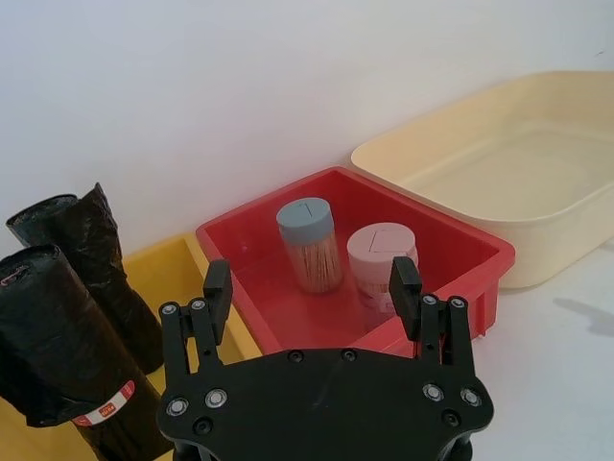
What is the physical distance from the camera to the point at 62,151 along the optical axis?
1.121 ft

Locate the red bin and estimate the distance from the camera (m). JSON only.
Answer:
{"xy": [484, 280], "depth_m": 0.257}

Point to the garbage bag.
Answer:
(54, 350)

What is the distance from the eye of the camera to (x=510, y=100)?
56.0 centimetres

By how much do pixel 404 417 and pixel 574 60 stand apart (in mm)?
763

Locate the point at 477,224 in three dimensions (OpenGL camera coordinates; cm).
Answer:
(13.6, 0.6, -29.8)

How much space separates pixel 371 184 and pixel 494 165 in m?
0.24

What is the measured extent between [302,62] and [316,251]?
8.71 inches

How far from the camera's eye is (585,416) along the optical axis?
244mm

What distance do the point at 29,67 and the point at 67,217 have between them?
6.14 inches

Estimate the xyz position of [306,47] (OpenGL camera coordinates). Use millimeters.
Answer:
(0, 204, -415)

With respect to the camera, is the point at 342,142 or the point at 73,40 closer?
the point at 73,40

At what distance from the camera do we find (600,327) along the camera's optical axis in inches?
11.54

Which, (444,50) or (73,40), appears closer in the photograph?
(73,40)

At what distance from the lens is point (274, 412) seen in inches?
4.05

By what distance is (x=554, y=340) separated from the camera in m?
0.29

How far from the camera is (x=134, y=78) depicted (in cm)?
34.9

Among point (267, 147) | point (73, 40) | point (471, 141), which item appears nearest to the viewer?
point (73, 40)

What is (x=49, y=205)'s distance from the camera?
0.27m
